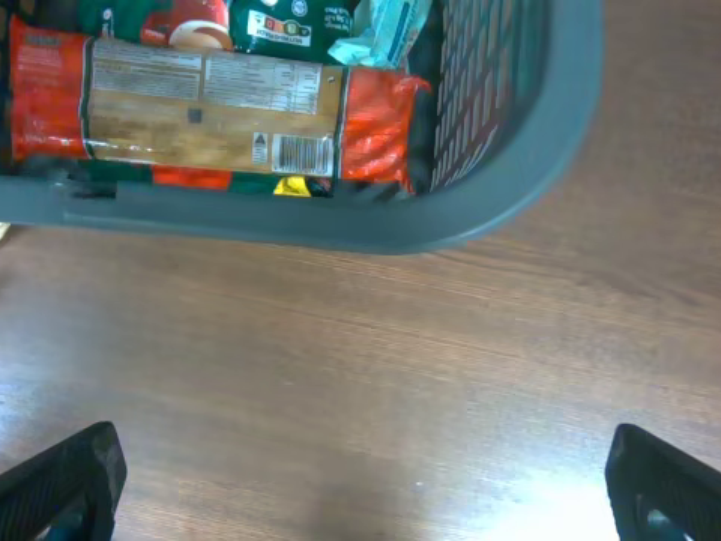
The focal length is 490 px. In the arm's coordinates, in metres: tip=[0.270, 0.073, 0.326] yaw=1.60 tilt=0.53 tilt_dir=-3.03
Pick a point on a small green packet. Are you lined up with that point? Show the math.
Small green packet: at (286, 29)
Where the gripper would land: (386, 346)
Offset right in the image ≈ -0.074 m
Offset up in the image ≈ 0.236 m
Image right, in the arm's axes = (cos(yaw), sin(yaw)) = (cos(1.60), sin(1.60)) = (-0.029, 1.000)
Image up, in the arm's axes = (-sin(yaw), cos(yaw)) = (-1.000, -0.029)
Move = offset right × image right + offset up × image up = -0.074 × (-0.029, 1.000) + 0.236 × (-1.000, -0.029) = (-0.234, -0.081) m
Target = tip + move = (0.270, 0.073) + (-0.234, -0.081) = (0.036, -0.008) m
Distance to move = √((-0.234)² + (-0.081)²) = 0.248 m
Lined up (within 0.02 m)? 0.248 ≥ 0.02, so no
